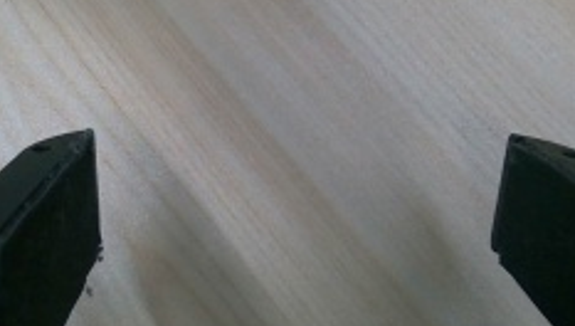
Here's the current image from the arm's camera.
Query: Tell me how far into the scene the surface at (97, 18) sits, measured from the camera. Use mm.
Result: Roughly 133 mm.
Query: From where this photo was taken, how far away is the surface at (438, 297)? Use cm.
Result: Roughly 12.2 cm.
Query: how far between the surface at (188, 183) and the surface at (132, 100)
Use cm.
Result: Roughly 2.6 cm.
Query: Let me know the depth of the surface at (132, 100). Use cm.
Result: Roughly 12.9 cm.
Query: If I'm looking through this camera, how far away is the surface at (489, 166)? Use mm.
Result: Roughly 128 mm.
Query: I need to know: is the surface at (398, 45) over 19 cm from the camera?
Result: No.
